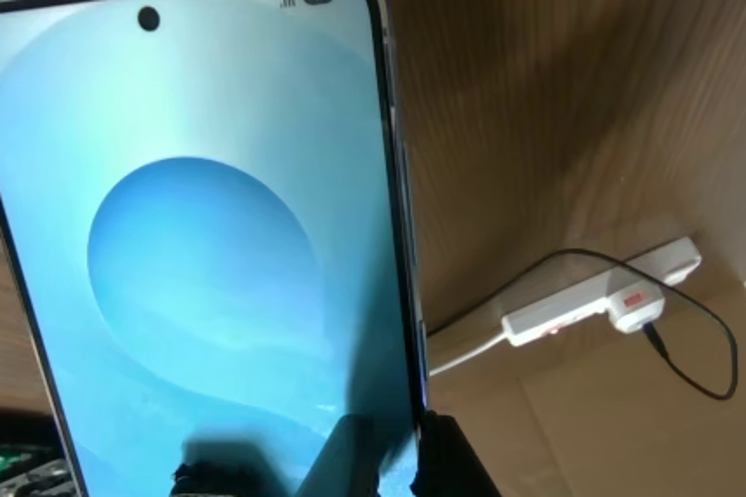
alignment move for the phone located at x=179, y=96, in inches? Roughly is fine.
1 inch to the left, then 2 inches up
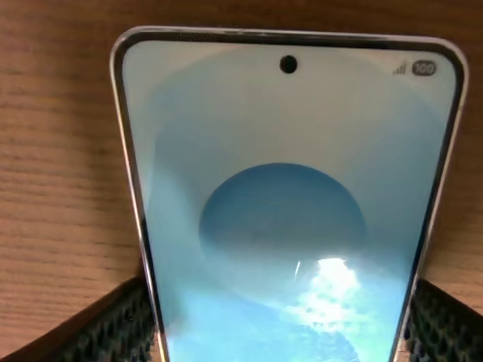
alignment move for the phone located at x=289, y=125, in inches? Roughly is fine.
0 inches to the right, then 2 inches up
